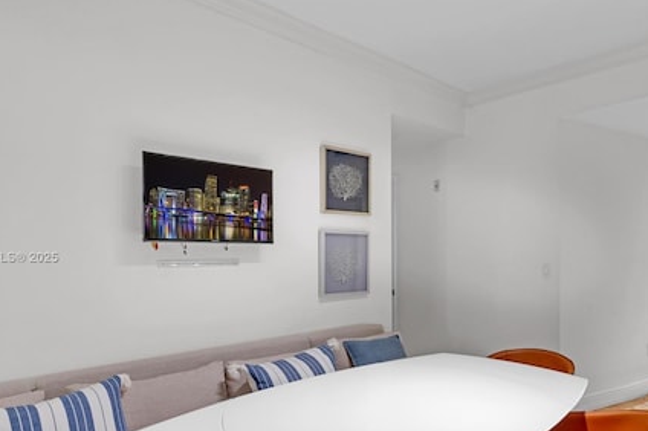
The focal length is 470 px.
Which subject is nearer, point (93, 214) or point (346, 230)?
point (93, 214)

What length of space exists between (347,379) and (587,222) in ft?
9.14

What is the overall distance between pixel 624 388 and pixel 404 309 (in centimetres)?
205

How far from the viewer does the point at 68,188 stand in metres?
2.24

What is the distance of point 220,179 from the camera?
105 inches

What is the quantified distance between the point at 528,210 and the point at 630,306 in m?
1.40

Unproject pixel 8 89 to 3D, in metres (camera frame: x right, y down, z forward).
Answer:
(-1.32, -0.52, 2.13)

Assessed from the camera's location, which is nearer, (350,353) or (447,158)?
(350,353)

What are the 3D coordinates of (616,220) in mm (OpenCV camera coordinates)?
(2577, 52, 4025)

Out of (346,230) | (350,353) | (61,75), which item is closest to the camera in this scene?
(61,75)

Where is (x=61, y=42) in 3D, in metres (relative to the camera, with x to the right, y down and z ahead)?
(-1.17, -0.76, 2.28)

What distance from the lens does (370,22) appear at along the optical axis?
119 inches

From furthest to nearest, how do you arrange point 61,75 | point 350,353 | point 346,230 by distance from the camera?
point 346,230
point 350,353
point 61,75

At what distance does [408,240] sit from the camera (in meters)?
4.69

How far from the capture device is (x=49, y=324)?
214cm

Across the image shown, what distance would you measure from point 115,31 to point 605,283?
401cm

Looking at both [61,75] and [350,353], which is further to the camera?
[350,353]

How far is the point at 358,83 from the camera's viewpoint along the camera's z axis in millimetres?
3485

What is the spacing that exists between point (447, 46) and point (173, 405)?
2.80 metres

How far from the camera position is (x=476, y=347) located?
4060mm

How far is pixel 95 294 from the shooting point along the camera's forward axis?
7.47ft

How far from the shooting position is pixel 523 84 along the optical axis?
3881 millimetres

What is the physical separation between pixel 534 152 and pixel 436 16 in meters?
1.55
